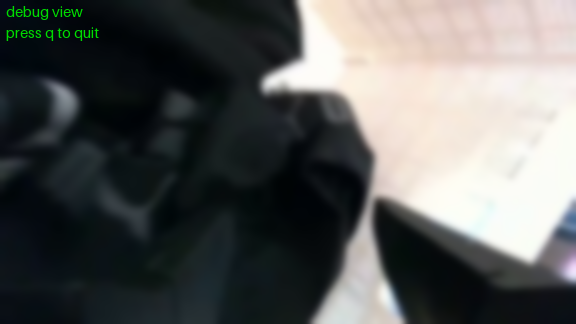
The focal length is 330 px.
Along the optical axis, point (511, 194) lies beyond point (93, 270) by 0.085 m.
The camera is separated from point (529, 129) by 0.197 m.
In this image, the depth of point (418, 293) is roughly 0.081 m.
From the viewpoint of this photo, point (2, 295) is 0.032 m away.
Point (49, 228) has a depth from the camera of 0.104 m.
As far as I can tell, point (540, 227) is 0.177 m from the camera.
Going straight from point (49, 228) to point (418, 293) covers 0.113 m.
